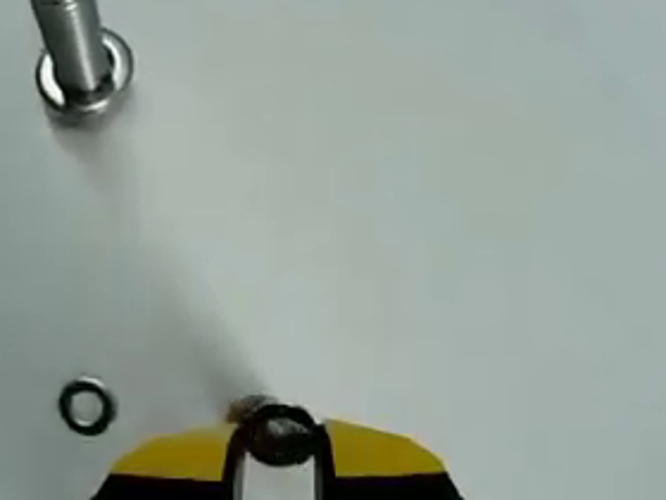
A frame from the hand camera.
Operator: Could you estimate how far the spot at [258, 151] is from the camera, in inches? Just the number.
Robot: 7.1
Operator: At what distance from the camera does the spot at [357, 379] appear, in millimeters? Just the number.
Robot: 173
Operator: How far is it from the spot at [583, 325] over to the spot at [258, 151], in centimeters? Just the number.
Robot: 16.2
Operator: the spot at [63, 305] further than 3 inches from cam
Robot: yes
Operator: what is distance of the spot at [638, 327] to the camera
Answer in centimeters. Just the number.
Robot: 22.1
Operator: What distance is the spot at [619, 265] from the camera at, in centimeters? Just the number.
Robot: 22.4
